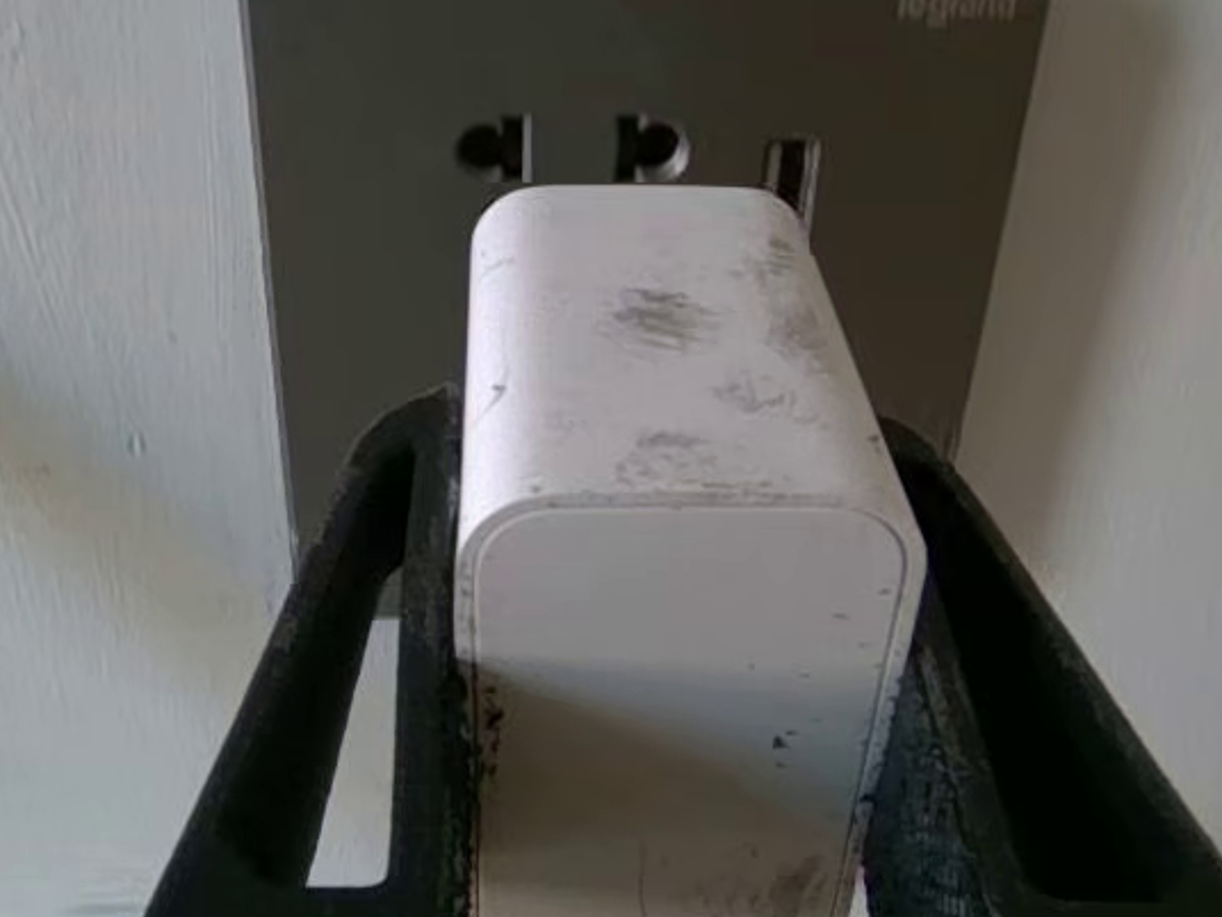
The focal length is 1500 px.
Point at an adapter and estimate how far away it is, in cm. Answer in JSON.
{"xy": [682, 630], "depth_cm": 9.5}
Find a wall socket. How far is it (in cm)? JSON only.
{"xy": [634, 62], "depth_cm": 16.2}
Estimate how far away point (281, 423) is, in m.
0.184
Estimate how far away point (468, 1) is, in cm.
15.9
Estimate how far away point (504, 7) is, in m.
0.159
